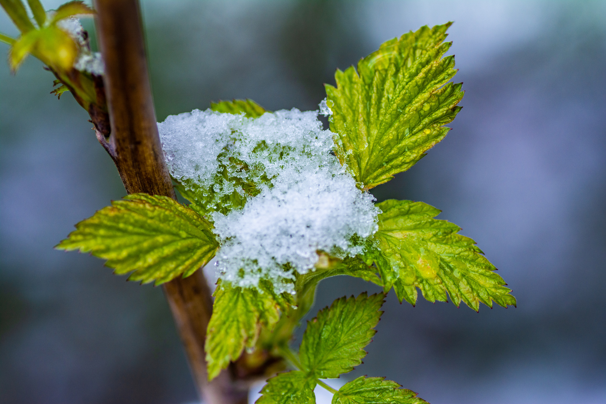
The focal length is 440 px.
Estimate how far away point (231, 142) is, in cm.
7.3
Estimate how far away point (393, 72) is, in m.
0.07
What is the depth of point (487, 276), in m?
0.07
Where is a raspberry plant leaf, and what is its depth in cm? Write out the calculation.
Position in the image: (394, 104)
Edge pixels: (351, 171), (449, 22)
Apparent size = sqrt((449 - 351)^2 + (171 - 22)^2) = 178 px
True size ≈ 3.0 cm
Depth = focal length * true size / apparent size = 440 * 3.0 / 178 = 7.4 cm
